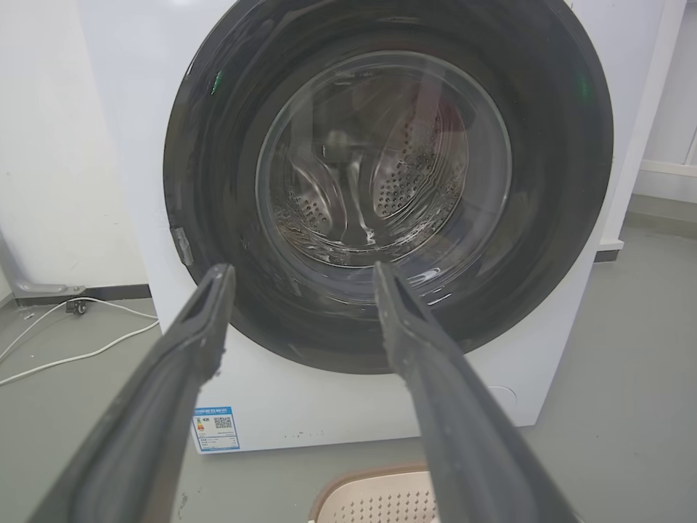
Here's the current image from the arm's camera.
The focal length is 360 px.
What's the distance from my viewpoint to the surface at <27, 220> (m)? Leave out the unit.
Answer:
0.929
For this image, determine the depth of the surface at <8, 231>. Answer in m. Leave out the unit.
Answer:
0.933
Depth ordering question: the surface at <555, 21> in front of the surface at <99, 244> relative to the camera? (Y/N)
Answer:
Y
